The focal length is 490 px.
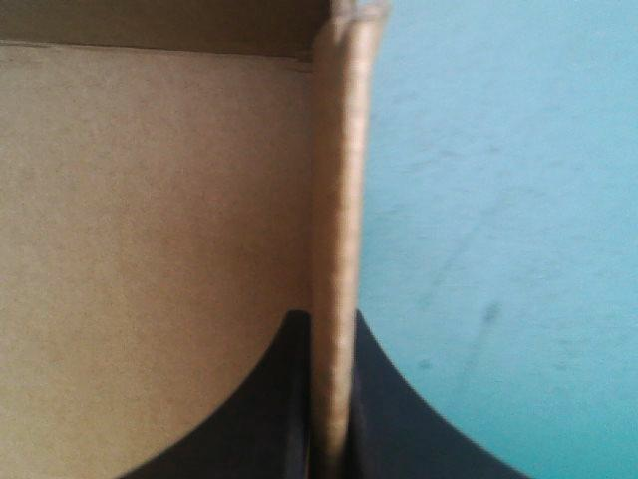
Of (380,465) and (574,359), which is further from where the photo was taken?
(574,359)

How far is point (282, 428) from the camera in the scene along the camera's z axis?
71 mm

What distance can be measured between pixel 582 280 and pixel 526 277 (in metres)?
0.03

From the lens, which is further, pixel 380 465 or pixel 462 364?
pixel 462 364

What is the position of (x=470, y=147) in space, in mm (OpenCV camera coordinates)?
(69, -31, 224)

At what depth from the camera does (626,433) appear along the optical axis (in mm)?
248

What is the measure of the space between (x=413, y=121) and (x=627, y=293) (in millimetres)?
134

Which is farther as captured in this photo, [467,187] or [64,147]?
[467,187]

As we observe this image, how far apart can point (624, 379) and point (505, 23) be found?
0.593ft

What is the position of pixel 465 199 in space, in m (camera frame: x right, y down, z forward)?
(0.068, -0.008, 0.227)

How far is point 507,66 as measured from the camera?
0.722 ft

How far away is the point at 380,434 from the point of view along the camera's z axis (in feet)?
0.23

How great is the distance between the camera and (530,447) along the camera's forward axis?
0.24 metres

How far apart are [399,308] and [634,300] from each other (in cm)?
11.5

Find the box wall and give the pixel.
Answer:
(339, 200)

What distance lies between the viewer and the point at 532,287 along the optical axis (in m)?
0.23

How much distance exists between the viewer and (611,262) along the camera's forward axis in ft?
0.78

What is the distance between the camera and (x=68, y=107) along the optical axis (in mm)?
183
